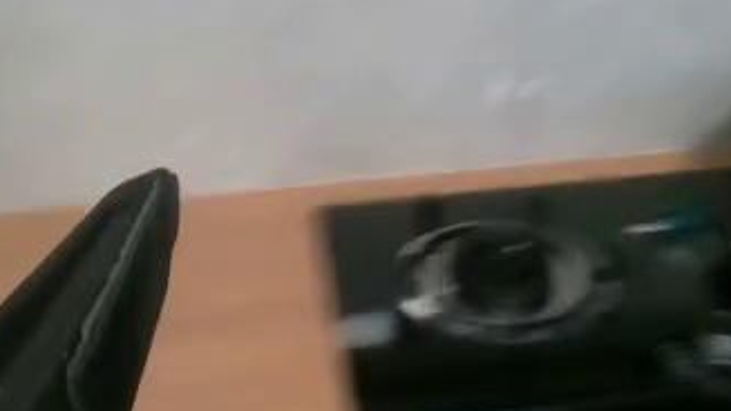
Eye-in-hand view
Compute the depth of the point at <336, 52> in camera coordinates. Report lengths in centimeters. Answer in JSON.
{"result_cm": 90.0}
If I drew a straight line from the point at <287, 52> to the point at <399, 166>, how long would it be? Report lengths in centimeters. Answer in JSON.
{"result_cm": 22.3}
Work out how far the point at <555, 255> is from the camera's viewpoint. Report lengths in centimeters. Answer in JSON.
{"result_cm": 75.1}
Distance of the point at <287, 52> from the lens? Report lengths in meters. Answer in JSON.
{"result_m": 0.889}
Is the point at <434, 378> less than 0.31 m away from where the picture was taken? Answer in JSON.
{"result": false}
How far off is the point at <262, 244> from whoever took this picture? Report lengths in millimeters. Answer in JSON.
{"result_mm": 799}
